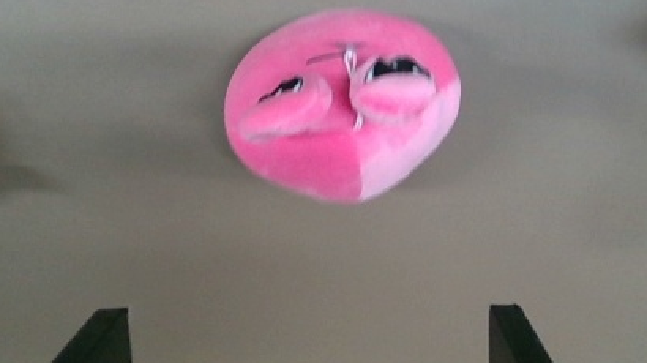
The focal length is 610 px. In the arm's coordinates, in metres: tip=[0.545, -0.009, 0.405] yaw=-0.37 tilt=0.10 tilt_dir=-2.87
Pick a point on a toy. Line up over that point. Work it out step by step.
Toy: pixel (344, 97)
Spot straight below the gripper: (360, 119)
Gap right in the image ≈ -0.010 m
Gap up in the image ≈ 0.015 m
Image right, in the arm's axes = (cos(yaw), sin(yaw)) = (cos(-0.37), sin(-0.37)) = (0.932, -0.362)
Image up, in the arm's axes = (-sin(yaw), cos(yaw)) = (0.362, 0.932)
Move = gap right × image right + gap up × image up = -0.010 × (0.932, -0.362) + 0.015 × (0.362, 0.932) = (-0.004, 0.018) m
Goal = tip + move = (0.545, -0.009) + (-0.004, 0.018) = (0.541, 0.009) m
Distance to move = √((-0.004)² + 0.018²) = 0.018 m
Lined up already (within 0.02 m)? 0.018 < 0.02, so yes
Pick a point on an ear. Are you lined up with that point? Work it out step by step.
Ear: pixel (295, 104)
Spot straight below the gripper: (360, 119)
Gap right in the image ≈ -0.038 m
Gap up in the image ≈ 0.017 m
Image right, in the arm's axes = (cos(yaw), sin(yaw)) = (cos(-0.37), sin(-0.37)) = (0.932, -0.362)
Image up, in the arm's axes = (-sin(yaw), cos(yaw)) = (0.362, 0.932)
Move = gap right × image right + gap up × image up = -0.038 × (0.932, -0.362) + 0.017 × (0.362, 0.932) = (-0.029, 0.030) m
Goal = tip + move = (0.545, -0.009) + (-0.029, 0.030) = (0.516, 0.021) m
Distance to move = √((-0.029)² + 0.030²) = 0.042 m
Lined up (within 0.02 m)? 0.042 ≥ 0.02, so no
